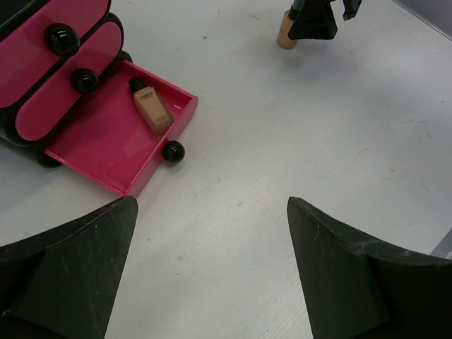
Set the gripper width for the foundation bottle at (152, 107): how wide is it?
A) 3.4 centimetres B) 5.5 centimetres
A)

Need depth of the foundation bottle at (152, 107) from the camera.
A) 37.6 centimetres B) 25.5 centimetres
A)

